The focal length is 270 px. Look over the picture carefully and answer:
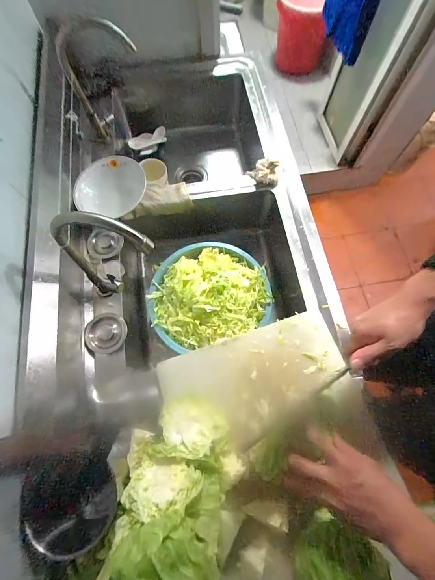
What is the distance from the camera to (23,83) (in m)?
0.585

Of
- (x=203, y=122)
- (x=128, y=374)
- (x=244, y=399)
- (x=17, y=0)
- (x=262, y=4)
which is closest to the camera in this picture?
(x=244, y=399)

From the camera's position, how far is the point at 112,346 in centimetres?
55.6

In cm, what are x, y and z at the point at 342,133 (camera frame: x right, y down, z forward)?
(63.1, -79.0, 137.7)

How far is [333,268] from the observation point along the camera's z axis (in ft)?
4.938

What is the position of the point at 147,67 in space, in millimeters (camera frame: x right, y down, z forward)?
(-192, -612, 753)

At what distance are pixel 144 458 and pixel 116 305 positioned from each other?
31.5 centimetres

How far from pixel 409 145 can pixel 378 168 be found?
14.8cm

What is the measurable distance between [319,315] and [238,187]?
356 mm

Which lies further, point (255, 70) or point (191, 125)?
point (191, 125)

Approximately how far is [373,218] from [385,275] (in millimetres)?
548

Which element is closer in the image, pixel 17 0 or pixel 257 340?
pixel 257 340

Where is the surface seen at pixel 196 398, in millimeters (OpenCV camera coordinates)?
(-39, 198, 499)

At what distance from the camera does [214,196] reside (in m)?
0.673

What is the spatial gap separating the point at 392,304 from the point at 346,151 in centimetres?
112.6

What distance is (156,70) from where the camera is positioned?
2.525ft

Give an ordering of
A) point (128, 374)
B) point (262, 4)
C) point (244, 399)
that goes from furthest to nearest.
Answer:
point (262, 4), point (128, 374), point (244, 399)

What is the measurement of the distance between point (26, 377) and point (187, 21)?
0.880 m

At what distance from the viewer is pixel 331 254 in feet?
4.750

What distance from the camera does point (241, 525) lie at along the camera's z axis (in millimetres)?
429

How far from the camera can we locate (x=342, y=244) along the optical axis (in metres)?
1.415

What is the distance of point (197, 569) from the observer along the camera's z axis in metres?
0.323

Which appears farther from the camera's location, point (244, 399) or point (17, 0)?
point (17, 0)
